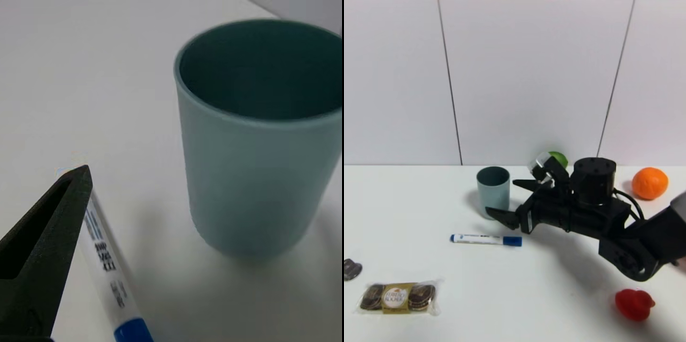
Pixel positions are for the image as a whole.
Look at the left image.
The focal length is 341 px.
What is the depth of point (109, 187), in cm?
23.6
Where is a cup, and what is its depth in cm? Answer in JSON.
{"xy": [270, 131], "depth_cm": 11.8}
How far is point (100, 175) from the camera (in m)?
0.24
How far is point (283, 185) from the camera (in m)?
0.14
